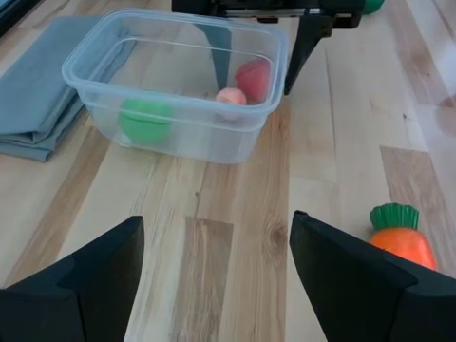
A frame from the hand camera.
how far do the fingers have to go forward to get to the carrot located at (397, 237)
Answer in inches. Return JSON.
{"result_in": 3.4}
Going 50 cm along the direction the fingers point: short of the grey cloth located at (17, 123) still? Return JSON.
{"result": false}
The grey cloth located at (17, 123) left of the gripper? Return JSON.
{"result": true}
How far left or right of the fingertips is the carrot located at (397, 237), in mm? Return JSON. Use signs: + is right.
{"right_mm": 136}
